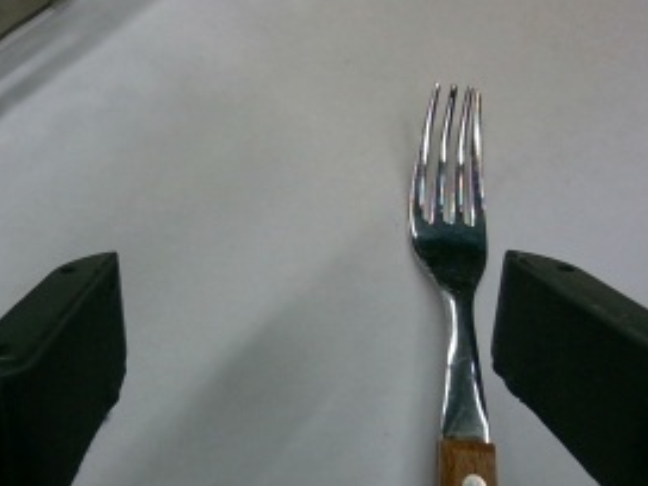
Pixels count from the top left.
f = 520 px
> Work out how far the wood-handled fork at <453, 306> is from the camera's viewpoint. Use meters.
0.16 meters
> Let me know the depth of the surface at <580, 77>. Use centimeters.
20 centimeters
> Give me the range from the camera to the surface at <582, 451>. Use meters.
0.08 meters
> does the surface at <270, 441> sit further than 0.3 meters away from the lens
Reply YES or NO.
NO
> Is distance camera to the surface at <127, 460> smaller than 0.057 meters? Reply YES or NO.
NO
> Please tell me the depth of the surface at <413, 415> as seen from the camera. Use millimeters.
143 millimeters
